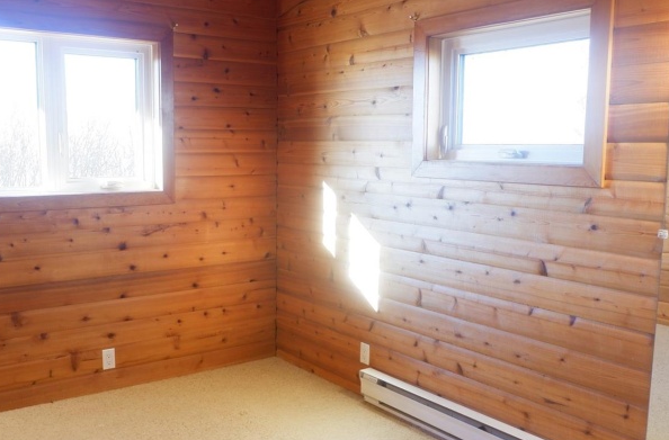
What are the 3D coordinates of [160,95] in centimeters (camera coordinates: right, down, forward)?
(-95, -68, 375)

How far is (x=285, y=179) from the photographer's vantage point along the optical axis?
419cm

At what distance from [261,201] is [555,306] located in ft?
6.56

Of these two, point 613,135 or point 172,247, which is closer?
point 613,135

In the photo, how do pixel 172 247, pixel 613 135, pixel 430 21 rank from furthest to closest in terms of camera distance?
pixel 172 247, pixel 430 21, pixel 613 135

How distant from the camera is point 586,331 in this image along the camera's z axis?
8.72 feet

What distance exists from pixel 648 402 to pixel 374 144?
173 cm

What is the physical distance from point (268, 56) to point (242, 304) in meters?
1.50

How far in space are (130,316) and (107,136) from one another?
992mm

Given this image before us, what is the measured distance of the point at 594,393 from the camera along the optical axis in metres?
2.65

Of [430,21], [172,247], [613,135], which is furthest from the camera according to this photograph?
[172,247]

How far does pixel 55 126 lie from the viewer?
3.45 meters

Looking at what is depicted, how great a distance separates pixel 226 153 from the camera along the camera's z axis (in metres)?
4.03

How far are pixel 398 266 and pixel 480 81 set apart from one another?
3.15 ft

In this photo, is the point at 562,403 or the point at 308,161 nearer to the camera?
the point at 562,403

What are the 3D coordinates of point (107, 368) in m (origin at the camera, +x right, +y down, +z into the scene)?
(-1.24, 0.81, 3.68)

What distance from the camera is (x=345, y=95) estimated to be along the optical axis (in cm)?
371

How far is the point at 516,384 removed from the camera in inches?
116

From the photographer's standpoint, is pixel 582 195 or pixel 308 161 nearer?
pixel 582 195

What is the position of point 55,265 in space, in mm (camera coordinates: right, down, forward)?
(-1435, 231, 3464)

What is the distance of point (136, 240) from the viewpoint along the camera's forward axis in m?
3.72

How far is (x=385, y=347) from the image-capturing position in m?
3.56

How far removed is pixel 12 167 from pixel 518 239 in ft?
7.99
